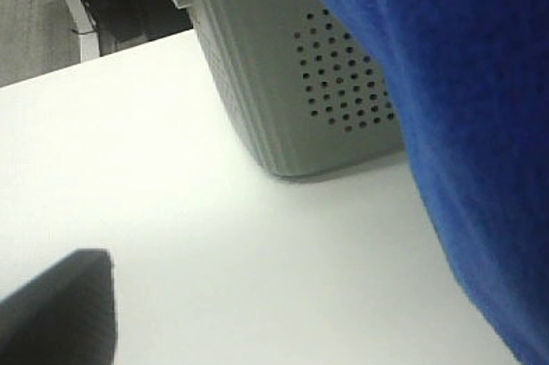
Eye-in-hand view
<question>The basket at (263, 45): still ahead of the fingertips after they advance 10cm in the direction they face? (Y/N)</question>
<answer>Y</answer>
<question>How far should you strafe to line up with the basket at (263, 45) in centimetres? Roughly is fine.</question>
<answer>Left: 4cm</answer>
